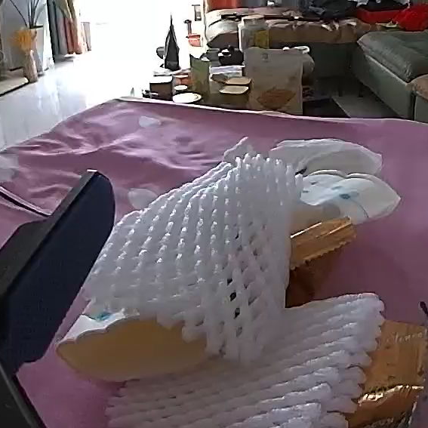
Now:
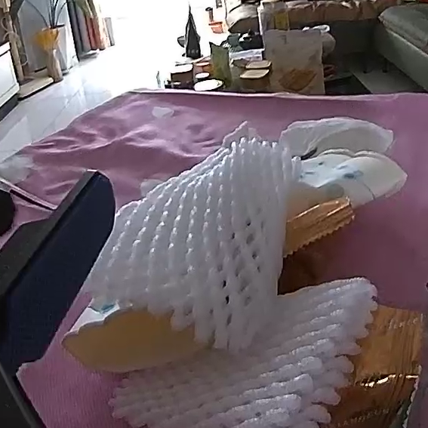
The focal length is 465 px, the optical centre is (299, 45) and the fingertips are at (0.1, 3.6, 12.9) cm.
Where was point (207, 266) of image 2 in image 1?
[217, 277]
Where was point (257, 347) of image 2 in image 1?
[267, 358]
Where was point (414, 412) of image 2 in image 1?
[414, 423]
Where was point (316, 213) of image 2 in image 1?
[318, 230]
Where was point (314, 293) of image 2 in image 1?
[323, 307]
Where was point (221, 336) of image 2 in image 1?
[232, 347]
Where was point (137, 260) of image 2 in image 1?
[143, 269]
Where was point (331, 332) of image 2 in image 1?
[344, 344]
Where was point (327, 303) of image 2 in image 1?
[339, 317]
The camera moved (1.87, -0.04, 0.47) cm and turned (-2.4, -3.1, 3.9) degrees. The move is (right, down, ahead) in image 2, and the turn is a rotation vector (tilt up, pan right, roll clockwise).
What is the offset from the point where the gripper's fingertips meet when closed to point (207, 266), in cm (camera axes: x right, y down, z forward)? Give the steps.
Same point in image 1: (217, 277)
Lens distortion: noticeable, but triangulation still works here
Without the rotation = (217, 277) rotated by (2.4, 3.1, -3.9) degrees = (259, 256)
Parallax in x = 259 − 207 = 52 px
Pixels from centre = 259 − 299 = -40 px
Depth = (focal length × move right − pixels from centre × move ahead) ÷ parallax = (465 × 1.87 − (-40) × 0.47) ÷ 52 = (869.55 − (-18.8)) ÷ 52 = 888.35 ÷ 52 = 17.1 cm
Right of the camera ≈ -3.7 cm
Down from the camera ≈ 9.0 cm
Offset = (right, down, depth) − fingertips = (-3.7, 9.0, 17.1) − (0.1, 3.6, 12.9) = (-3.8, 5.4, 4.2) cm
If I closed now, would that point be between the fingertips? no
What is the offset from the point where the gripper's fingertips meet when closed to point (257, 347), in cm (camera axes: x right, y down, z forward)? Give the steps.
Same point in image 1: (267, 358)
Lens distortion: too large to triangulate
Depth by eye ≈ 13.9 cm
Right of the camera ≈ -1.5 cm
Down from the camera ≈ 10.7 cm
Offset = (right, down, depth) − fingertips = (-1.5, 10.7, 13.9) − (0.1, 3.6, 12.9) = (-1.6, 7.1, 1.0) cm
If I closed now, would that point be between the fingertips? no
